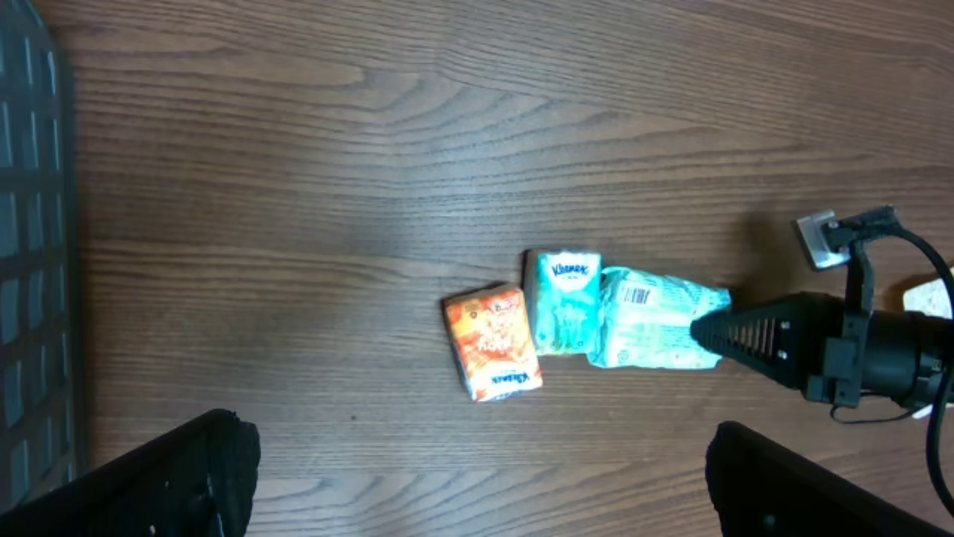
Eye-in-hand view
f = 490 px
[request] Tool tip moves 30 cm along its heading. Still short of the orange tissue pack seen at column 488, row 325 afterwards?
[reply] no
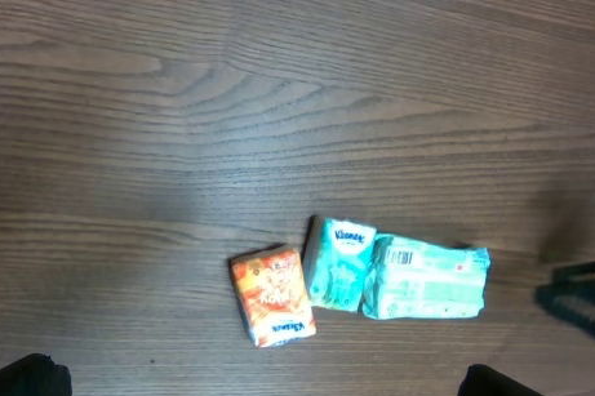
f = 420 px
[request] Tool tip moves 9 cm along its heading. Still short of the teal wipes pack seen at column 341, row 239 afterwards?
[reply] yes
